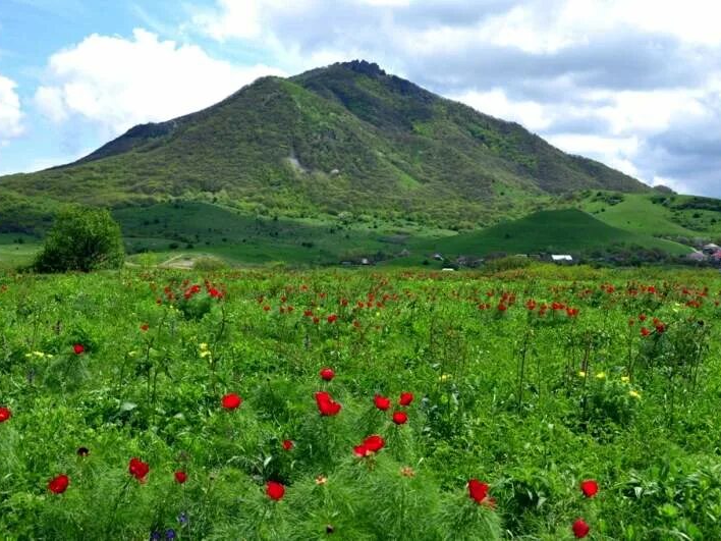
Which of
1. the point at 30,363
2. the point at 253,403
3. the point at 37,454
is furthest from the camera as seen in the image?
the point at 30,363

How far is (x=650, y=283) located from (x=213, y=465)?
21333mm

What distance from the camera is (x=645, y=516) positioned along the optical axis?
18.9 feet

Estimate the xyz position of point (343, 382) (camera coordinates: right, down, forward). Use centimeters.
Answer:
(-25, 166, 934)

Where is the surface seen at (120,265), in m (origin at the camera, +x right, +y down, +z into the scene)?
(-16.02, -0.33, 42.28)

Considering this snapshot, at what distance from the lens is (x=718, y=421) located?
8.16m

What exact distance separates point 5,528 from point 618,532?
516 cm

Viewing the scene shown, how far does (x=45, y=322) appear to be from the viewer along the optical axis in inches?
569

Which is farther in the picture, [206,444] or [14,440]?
[206,444]

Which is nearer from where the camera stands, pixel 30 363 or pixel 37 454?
pixel 37 454

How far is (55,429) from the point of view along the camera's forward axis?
7.14 metres

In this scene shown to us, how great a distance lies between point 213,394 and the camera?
8617 millimetres

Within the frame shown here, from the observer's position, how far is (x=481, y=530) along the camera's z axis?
13.2ft

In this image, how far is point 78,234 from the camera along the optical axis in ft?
130

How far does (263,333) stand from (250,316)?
1551 mm

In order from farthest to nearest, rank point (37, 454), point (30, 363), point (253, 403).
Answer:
point (30, 363) > point (253, 403) > point (37, 454)

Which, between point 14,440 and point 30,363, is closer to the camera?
point 14,440

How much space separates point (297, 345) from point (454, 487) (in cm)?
651

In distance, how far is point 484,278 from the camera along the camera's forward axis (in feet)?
102

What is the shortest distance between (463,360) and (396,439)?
4.84 meters

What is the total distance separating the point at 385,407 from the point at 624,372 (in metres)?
6.83

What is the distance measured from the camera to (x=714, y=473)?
5953 mm

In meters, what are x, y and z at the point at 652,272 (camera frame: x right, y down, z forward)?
(17.13, 0.13, 37.16)
